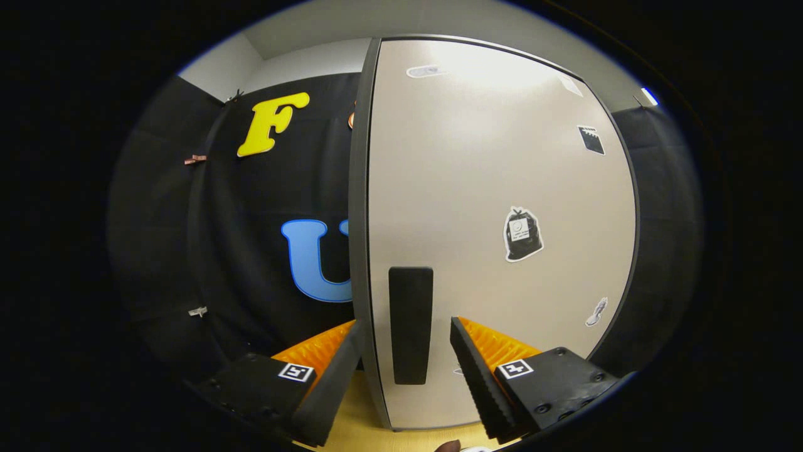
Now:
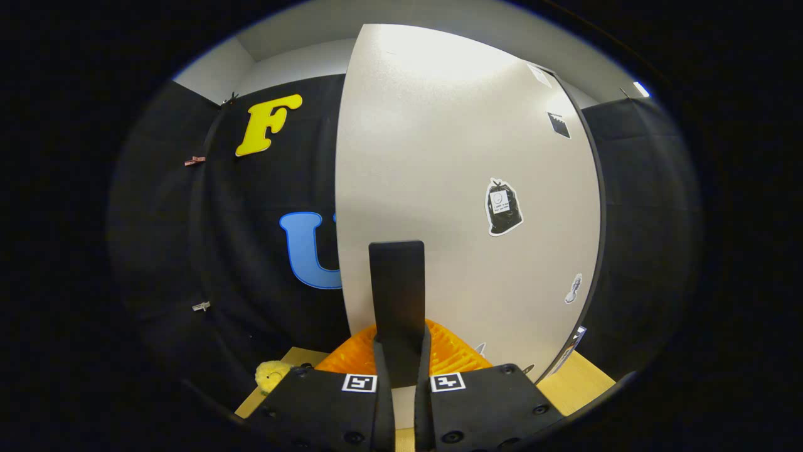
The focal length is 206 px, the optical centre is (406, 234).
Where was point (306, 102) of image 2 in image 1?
[313, 101]
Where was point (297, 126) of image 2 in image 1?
[303, 126]
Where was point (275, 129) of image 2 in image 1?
[279, 129]
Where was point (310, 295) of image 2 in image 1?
[309, 307]
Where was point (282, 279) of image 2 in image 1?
[282, 289]
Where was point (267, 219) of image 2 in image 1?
[268, 225]
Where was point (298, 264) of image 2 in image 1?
[300, 274]
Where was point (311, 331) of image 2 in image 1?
hidden
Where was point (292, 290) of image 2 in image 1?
[292, 301]
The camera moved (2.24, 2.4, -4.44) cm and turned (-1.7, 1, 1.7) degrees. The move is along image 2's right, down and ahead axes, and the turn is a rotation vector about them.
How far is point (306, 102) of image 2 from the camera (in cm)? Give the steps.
Same point in image 1: (313, 101)
Lens distortion: too large to triangulate
Depth by eye: about 61.0 cm
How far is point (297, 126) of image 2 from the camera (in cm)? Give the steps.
Same point in image 1: (303, 126)
Lens distortion: too large to triangulate
Depth by eye: about 61.5 cm
